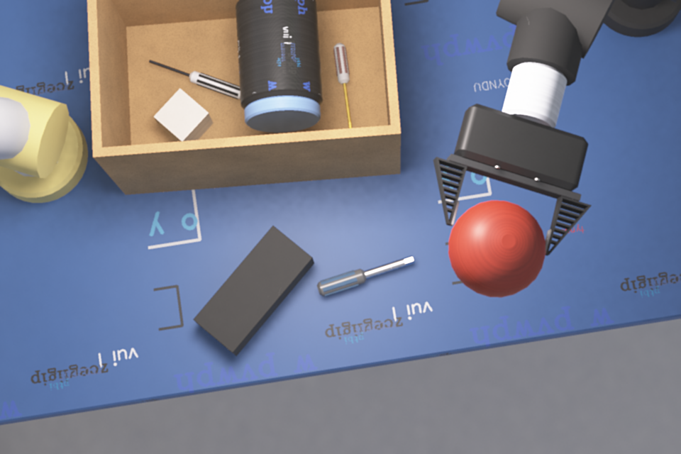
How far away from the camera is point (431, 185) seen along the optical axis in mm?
1540

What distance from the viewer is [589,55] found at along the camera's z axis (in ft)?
5.123

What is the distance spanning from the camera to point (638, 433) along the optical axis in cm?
234.8

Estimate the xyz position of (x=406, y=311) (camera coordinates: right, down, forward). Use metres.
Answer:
(0.071, 0.089, 1.514)

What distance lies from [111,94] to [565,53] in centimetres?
51.5

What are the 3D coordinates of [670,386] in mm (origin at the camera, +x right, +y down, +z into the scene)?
(548, 265, 2361)

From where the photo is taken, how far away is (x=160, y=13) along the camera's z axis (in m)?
1.550

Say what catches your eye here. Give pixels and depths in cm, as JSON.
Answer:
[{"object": "block", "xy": [254, 290], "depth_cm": 148.8}, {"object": "screwdriver", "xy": [358, 277], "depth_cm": 150.6}]

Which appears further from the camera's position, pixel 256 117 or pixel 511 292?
pixel 256 117

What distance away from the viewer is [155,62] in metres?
1.567

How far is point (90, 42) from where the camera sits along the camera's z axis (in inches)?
55.40

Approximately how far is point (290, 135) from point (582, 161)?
33.4 cm

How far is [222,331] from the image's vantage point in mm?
1481

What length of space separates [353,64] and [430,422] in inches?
37.53

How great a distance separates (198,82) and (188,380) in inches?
12.79

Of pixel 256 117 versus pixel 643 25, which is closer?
pixel 256 117

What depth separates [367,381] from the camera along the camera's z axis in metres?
2.382

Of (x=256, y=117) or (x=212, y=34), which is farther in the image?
(x=212, y=34)
